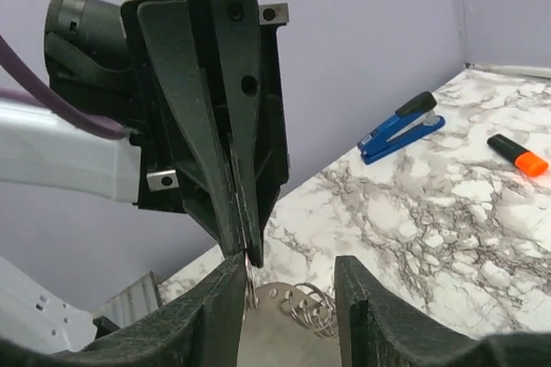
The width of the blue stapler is 55 millimetres.
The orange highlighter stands 18 millimetres high.
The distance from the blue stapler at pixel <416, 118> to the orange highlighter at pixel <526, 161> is 201 millimetres.
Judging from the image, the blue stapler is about 137 millimetres long.
